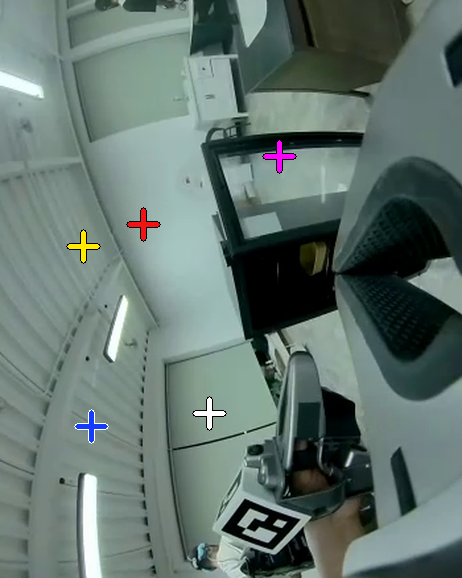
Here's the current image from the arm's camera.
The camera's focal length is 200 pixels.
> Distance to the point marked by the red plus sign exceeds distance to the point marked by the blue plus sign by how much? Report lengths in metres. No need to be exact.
1.5 meters farther.
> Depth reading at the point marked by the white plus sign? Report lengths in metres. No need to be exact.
Maybe 3.4 meters.
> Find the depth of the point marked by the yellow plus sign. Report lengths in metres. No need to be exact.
I'd estimate 2.7 meters.
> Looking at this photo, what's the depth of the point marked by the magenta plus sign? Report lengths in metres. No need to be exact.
Somewhere near 0.6 meters.
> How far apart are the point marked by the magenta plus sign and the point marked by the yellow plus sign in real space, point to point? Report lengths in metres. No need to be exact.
Around 3.3 meters.
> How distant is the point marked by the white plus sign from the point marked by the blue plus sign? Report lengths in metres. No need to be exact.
Roughly 2.1 meters in a straight line.
